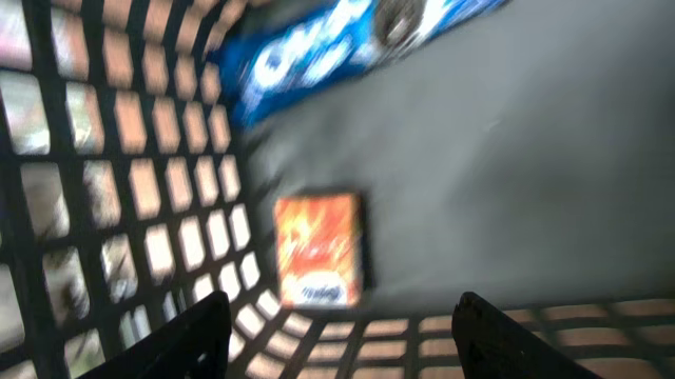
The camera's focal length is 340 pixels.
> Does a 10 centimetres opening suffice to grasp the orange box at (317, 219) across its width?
Yes
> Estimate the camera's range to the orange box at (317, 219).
23.0 centimetres
